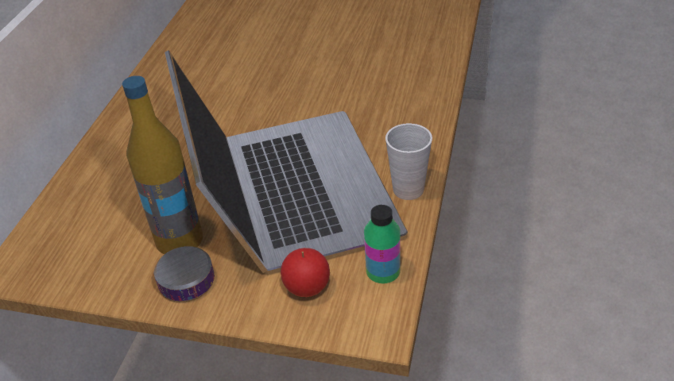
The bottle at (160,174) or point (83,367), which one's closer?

bottle at (160,174)

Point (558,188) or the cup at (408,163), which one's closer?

cup at (408,163)

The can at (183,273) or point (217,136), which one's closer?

can at (183,273)

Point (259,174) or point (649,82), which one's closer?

point (259,174)

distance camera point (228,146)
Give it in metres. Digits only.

1.3

